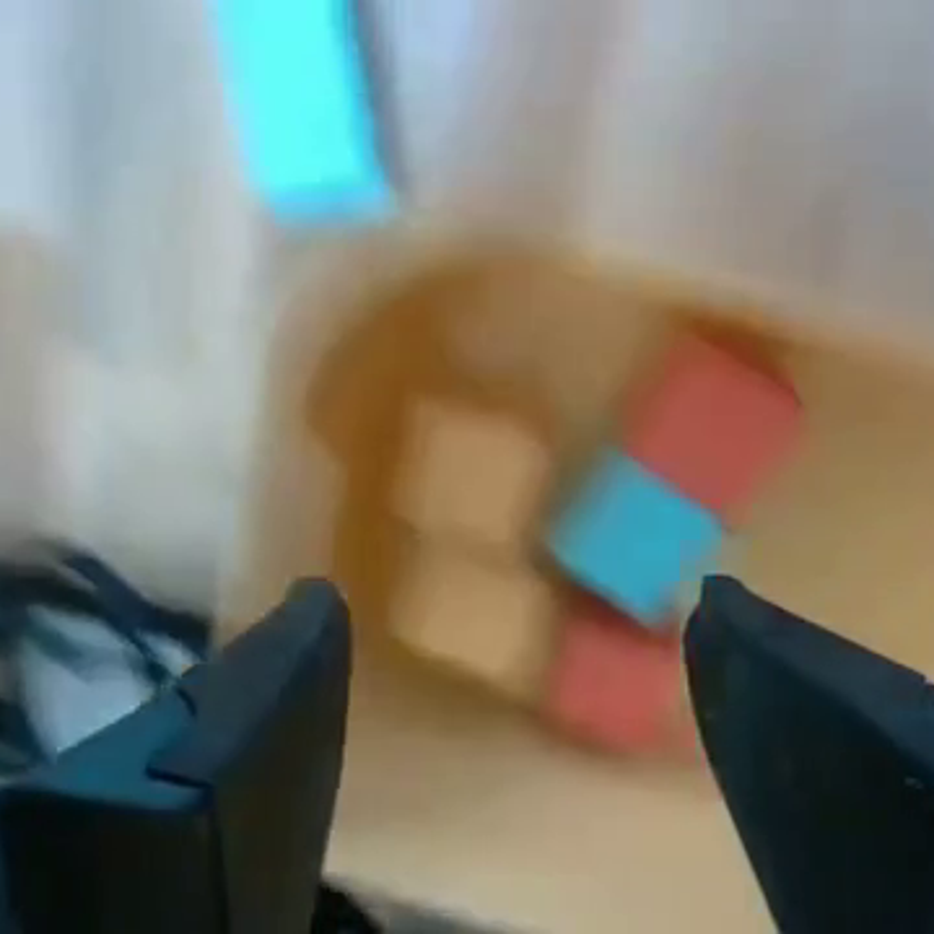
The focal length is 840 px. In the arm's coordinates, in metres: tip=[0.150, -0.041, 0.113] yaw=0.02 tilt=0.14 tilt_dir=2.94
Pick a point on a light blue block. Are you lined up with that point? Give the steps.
Light blue block: at (634, 535)
Where the gripper would land: (542, 404)
Offset right in the picture ≈ 0.024 m
Offset up in the picture ≈ -0.023 m
Picture right, in the arm's axes = (cos(yaw), sin(yaw)) = (cos(0.02), sin(0.02)) = (1.000, 0.020)
Picture up, in the arm's axes = (-sin(yaw), cos(yaw)) = (-0.020, 1.000)
Move = offset right × picture right + offset up × picture up = 0.024 × (1.000, 0.020) + (-0.023) × (-0.020, 1.000) = (0.024, -0.023) m
New position = tip + move = (0.150, -0.041) + (0.024, -0.023) = (0.174, -0.064) m
Length of the move = √(0.024² + (-0.023)²) = 0.033 m
Lined up (within 0.02 m)? 0.033 ≥ 0.02, so no
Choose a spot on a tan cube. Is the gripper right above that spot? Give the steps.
Tan cube: at (473, 455)
Where the gripper would land: (542, 404)
Offset right in the picture ≈ -0.017 m
Offset up in the picture ≈ -0.014 m
Picture right, in the arm's axes = (cos(yaw), sin(yaw)) = (cos(0.02), sin(0.02)) = (1.000, 0.020)
Picture up, in the arm's axes = (-sin(yaw), cos(yaw)) = (-0.020, 1.000)
Move = offset right × picture right + offset up × picture up = -0.017 × (1.000, 0.020) + (-0.014) × (-0.020, 1.000) = (-0.017, -0.014) m
New position = tip + move = (0.150, -0.041) + (-0.017, -0.014) = (0.133, -0.055) m
Length of the move = √((-0.017)² + (-0.014)²) = 0.022 m
Lined up (within 0.02 m)? 0.022 ≥ 0.02, so no
